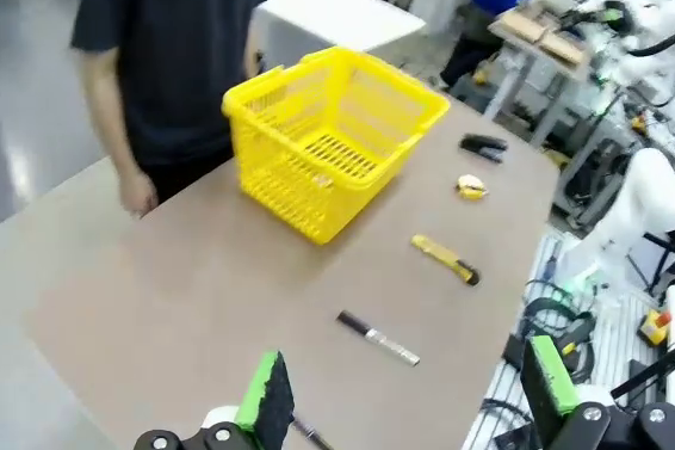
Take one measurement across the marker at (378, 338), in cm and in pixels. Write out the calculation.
True span: about 13.7 cm
Endpoints: (339, 314), (416, 363)
Span in pixels = sqrt((416 - 339)^2 + (363 - 314)^2) = 91 px
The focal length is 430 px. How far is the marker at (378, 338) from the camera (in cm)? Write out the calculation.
Distance from the camera = focal length * true span / span in pixels = 430 * 13.7 / 91 = 64.7 cm
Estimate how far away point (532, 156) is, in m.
1.17
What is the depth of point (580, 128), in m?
2.75
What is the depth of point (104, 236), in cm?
152.3
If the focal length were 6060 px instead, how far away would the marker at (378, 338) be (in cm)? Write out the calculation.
Distance from the camera = focal length * true span / span in pixels = 6060 * 13.7 / 91 = 912.3 cm
